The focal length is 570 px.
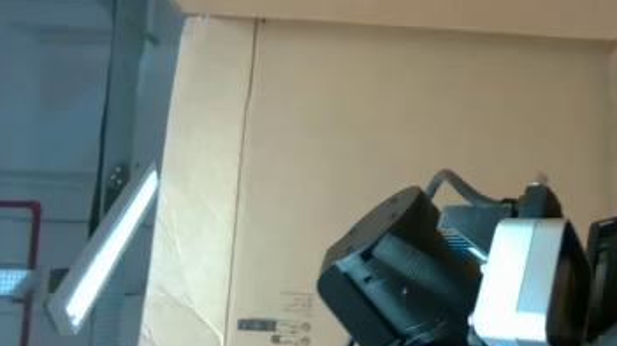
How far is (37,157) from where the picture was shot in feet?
11.965

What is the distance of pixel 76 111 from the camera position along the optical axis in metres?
3.708

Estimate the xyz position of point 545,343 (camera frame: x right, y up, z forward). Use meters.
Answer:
(0.070, -0.050, 0.158)

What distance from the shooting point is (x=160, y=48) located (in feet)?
12.932

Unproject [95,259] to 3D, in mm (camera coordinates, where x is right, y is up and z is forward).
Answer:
(-1035, -434, 2994)

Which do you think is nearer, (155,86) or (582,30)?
(582,30)

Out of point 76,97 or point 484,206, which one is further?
point 76,97

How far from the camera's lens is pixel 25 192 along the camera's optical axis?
359.5 cm

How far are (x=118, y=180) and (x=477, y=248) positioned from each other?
3701 mm

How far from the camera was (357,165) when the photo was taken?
1042 millimetres

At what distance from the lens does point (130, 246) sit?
11.735 feet

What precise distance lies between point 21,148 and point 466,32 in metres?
3.240

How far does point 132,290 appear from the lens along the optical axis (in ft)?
11.633

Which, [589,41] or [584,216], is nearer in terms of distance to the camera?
[584,216]

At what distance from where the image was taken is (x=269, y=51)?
3.654ft

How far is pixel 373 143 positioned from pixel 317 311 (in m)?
0.319

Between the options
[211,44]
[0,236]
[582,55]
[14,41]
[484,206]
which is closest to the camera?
[484,206]

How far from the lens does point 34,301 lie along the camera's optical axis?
3.007 meters

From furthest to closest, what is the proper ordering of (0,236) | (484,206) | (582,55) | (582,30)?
(0,236) > (582,55) > (582,30) > (484,206)

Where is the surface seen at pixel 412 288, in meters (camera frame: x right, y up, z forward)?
(0.048, -0.054, 0.258)

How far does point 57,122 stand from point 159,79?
644 millimetres

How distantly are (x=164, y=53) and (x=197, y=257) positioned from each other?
310.6 cm

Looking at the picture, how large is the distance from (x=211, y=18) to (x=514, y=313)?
1.065 m
